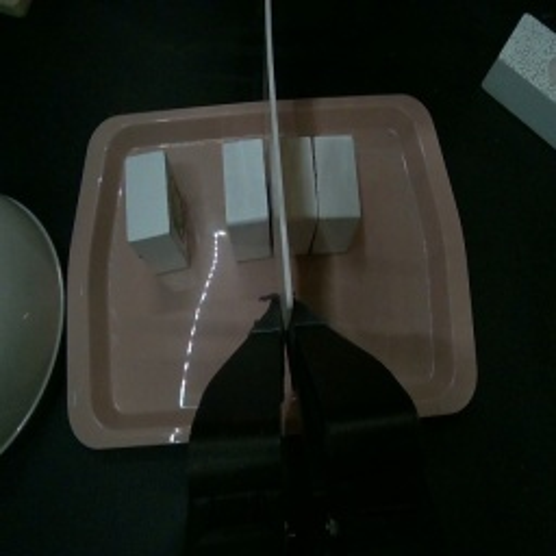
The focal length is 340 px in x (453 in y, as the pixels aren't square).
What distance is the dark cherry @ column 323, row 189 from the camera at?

Not in frame

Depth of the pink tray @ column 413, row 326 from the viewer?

Roughly 0.195 m

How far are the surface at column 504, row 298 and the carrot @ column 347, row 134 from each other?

Can't see any carrot

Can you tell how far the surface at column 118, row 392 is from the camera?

Roughly 0.183 m

